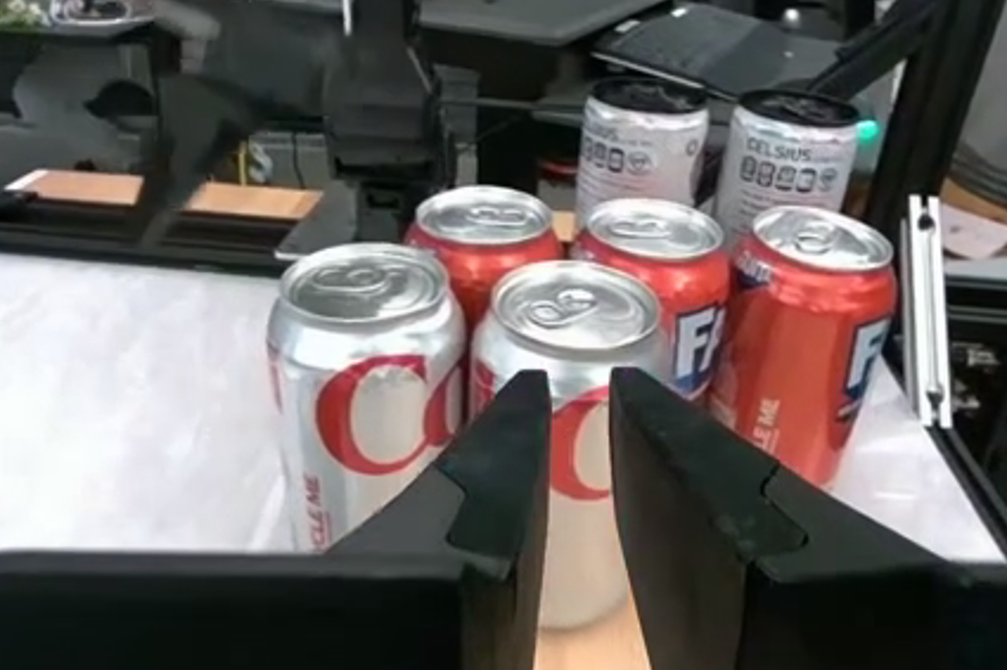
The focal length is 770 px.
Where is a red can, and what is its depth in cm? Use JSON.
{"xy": [813, 301], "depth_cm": 28.3}
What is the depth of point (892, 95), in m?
0.516
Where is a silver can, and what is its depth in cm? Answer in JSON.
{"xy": [645, 114], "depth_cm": 33.4}
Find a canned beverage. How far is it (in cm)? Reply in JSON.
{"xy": [366, 318], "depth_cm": 20.6}
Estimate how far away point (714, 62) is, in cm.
92.6
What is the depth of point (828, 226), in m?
0.310
